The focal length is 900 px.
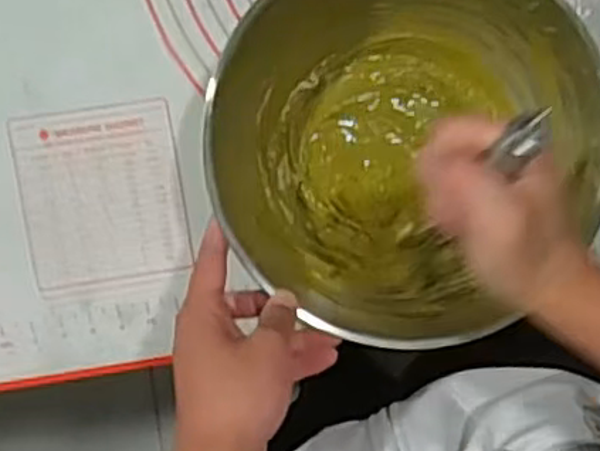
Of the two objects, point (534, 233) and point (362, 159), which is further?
point (362, 159)

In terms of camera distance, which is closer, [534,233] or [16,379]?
[534,233]

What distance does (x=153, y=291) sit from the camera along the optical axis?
64.3 centimetres

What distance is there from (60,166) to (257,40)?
0.604 feet

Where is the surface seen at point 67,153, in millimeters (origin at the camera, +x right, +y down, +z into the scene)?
(-159, -49, 644)

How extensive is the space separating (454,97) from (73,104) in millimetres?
262

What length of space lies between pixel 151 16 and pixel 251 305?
21.9cm

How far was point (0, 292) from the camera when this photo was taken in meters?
0.645

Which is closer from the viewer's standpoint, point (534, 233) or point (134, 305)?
point (534, 233)

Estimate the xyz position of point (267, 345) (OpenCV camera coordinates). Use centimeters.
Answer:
(-1.7, 6.5, 48.8)

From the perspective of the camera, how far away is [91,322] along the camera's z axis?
0.647m

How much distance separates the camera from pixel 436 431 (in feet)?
1.798

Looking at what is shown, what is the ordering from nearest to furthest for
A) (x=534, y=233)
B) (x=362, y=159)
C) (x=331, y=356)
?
1. (x=534, y=233)
2. (x=331, y=356)
3. (x=362, y=159)

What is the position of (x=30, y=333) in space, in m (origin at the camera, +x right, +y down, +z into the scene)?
(-0.186, 0.076, 0.646)

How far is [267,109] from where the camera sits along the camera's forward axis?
59.4 centimetres

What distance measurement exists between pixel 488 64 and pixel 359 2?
9.6cm

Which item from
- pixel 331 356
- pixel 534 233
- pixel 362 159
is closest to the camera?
pixel 534 233

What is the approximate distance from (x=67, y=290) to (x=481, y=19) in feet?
1.106

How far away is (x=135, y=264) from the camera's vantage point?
64.5 centimetres

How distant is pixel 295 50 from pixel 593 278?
250 millimetres

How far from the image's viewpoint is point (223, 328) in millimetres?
490

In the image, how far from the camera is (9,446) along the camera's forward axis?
1459 millimetres

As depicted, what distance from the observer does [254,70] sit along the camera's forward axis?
56.1 cm
